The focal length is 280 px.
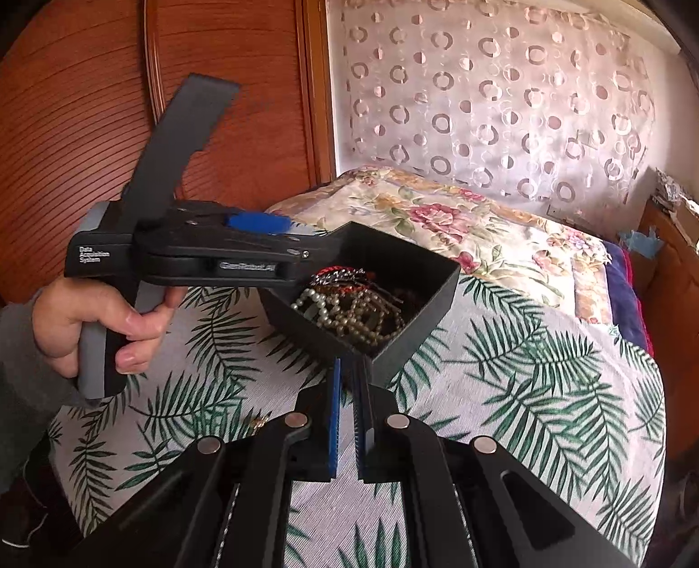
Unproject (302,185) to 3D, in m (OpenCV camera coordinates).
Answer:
(-0.230, -0.487, 1.303)

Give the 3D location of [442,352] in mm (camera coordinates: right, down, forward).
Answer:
(81, 58, 227)

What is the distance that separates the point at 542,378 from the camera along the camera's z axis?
0.626 feet

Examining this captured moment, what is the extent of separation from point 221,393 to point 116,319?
0.122m

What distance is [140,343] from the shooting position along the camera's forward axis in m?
0.132

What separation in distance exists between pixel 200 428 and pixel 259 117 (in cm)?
111.8

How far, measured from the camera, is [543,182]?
1.472m

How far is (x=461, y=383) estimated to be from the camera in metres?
0.201

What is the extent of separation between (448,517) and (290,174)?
1.330m

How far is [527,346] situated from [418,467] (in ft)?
0.726

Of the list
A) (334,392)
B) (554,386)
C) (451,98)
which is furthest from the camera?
(451,98)

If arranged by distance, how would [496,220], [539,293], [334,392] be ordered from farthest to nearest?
[496,220] → [539,293] → [334,392]

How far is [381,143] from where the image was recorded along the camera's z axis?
1.988 metres

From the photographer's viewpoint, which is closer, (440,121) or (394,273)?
(394,273)

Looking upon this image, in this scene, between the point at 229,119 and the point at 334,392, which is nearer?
the point at 334,392

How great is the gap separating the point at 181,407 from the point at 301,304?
15.3cm

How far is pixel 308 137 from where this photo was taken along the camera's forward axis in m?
1.210

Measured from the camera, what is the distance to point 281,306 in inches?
8.29

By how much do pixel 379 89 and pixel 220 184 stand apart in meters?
1.519

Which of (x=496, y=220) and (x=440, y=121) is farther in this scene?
(x=440, y=121)

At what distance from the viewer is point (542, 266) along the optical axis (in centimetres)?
78.5

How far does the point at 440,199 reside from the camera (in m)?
1.182

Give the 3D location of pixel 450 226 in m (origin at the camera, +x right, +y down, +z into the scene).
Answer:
(0.380, -0.219, 0.986)
